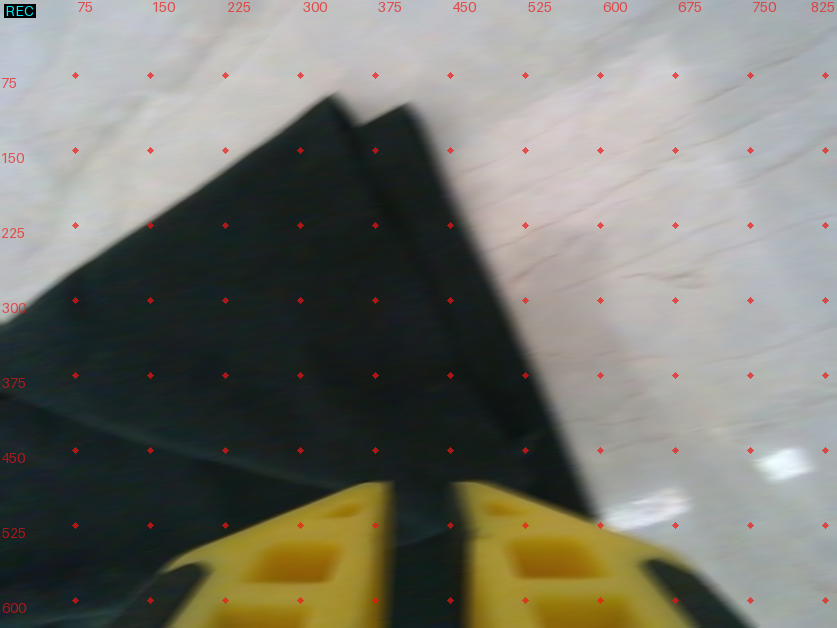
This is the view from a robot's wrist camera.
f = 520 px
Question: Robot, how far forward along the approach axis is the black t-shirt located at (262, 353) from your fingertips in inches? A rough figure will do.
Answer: 4 in

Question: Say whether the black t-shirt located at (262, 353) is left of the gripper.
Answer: Yes

